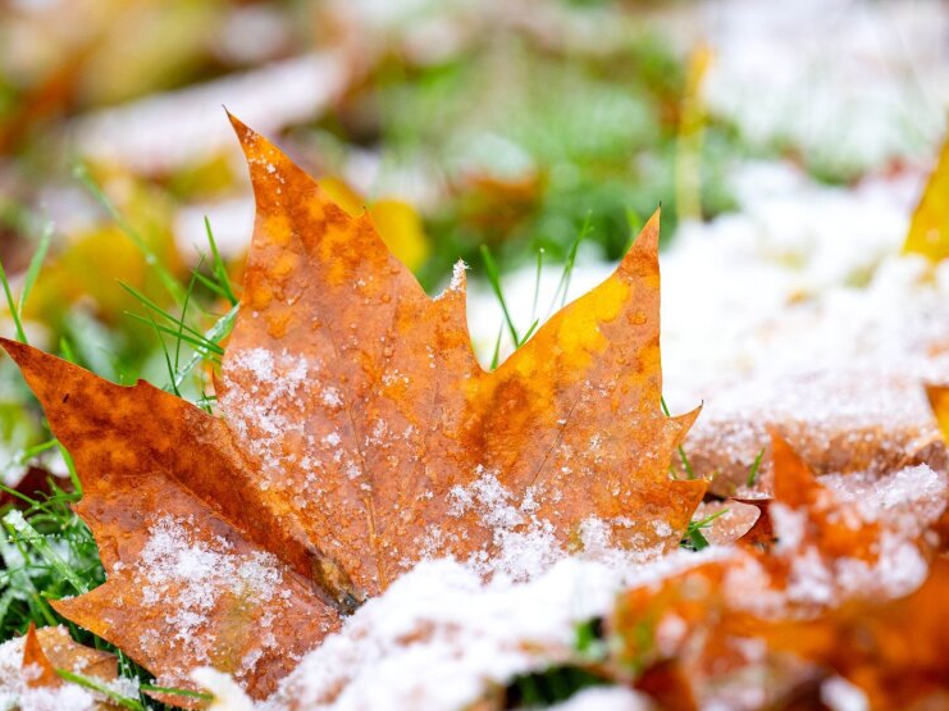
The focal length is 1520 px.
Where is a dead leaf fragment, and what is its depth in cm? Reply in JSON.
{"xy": [356, 447], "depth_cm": 33.8}
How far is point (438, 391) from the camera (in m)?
0.338
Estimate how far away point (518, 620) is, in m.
0.290
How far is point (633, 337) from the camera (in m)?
0.331
